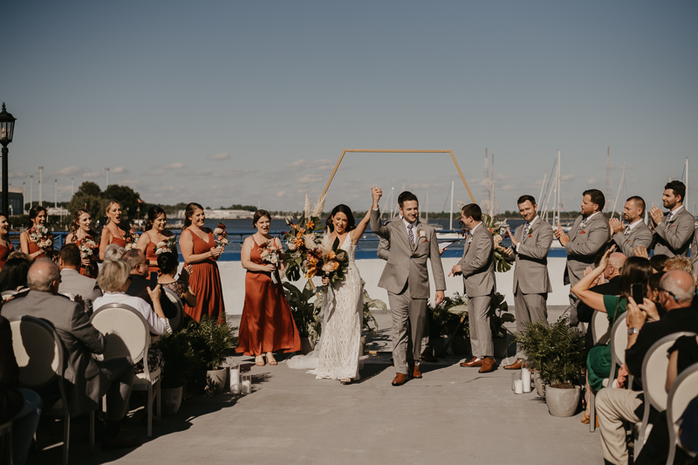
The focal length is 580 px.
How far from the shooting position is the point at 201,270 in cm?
750

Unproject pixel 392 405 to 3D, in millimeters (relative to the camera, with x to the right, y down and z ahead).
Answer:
(414, 1657, 5562)

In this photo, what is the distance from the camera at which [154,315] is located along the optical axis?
4711 millimetres

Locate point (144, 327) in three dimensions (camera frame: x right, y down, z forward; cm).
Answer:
(-158, 73, 448)

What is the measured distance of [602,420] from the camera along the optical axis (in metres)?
3.82

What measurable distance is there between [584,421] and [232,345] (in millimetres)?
3370

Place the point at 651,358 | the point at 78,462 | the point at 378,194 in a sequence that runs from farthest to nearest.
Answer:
1. the point at 378,194
2. the point at 78,462
3. the point at 651,358

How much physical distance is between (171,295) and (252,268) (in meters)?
1.94

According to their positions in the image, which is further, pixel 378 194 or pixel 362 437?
pixel 378 194

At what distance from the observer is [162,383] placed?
16.9ft

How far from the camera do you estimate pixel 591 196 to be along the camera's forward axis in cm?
697

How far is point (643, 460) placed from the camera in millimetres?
3184

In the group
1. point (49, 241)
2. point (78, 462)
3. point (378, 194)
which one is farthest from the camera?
point (49, 241)

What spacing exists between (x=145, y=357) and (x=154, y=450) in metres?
0.70

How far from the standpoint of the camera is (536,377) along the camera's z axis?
570 cm

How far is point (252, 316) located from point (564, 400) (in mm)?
3984

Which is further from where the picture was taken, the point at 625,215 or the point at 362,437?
the point at 625,215

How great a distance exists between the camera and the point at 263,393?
6.00 metres

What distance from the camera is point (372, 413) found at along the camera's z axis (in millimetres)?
5305

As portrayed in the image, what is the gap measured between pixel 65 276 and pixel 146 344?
1.39 meters

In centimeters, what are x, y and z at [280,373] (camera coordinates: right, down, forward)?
(-82, 168, 691)

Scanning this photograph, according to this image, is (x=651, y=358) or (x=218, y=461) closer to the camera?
(x=651, y=358)

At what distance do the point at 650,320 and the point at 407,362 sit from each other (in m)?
3.26
